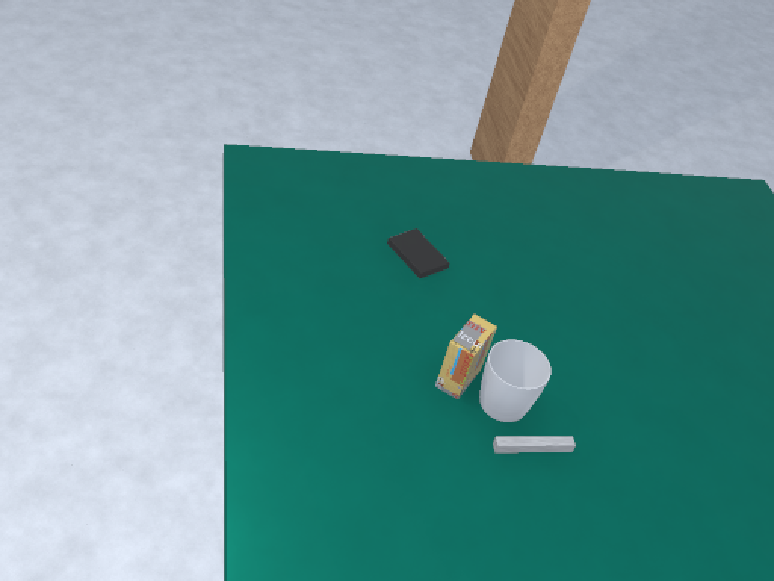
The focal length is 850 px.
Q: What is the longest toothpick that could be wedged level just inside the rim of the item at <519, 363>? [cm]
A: roughly 7.5cm
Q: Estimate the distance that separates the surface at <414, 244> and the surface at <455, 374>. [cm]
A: roughly 27.0cm
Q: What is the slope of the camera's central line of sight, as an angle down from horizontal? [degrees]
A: roughly 43 degrees
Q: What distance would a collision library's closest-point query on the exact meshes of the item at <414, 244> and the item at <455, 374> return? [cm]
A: roughly 14.9cm
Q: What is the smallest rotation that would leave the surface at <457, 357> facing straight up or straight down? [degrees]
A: roughly 89 degrees
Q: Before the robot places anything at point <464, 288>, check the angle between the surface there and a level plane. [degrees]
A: roughly 0 degrees
